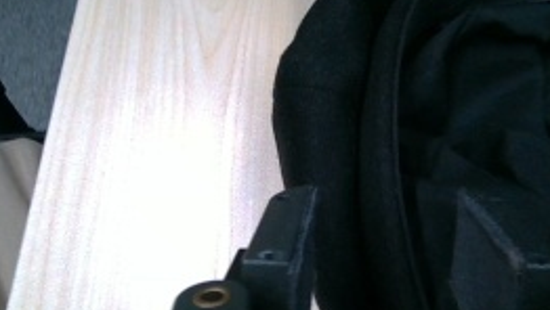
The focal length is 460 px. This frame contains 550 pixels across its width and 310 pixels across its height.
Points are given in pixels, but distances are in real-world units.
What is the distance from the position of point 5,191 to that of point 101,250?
0.546 feet

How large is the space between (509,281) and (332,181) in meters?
0.072

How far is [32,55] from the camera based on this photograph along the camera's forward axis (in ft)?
3.487

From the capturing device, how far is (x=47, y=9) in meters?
1.110

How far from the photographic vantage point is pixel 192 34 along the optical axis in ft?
0.783

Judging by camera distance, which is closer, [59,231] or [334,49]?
[334,49]

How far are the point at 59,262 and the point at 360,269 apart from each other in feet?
0.423

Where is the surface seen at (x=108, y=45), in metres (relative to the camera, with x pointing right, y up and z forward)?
(-0.080, 0.053, 0.240)

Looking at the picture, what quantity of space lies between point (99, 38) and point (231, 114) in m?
0.080

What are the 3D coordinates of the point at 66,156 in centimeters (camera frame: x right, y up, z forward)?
(-9.0, -0.1, 21.6)

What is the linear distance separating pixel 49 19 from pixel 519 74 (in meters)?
1.111

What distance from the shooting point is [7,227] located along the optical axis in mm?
313

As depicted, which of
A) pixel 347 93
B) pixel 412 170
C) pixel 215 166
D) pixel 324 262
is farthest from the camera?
pixel 215 166

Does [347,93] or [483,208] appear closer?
[483,208]

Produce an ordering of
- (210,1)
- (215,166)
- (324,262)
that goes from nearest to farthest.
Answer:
(324,262), (215,166), (210,1)

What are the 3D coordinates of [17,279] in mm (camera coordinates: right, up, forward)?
(-101, -50, 194)

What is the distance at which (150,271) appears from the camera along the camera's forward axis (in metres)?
0.188

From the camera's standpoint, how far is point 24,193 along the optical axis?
0.322 metres

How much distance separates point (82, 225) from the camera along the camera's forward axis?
0.200m

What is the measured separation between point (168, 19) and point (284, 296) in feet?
0.663

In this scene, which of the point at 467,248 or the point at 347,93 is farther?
the point at 347,93

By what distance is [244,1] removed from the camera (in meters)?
0.245

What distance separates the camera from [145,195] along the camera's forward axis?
20.3 cm
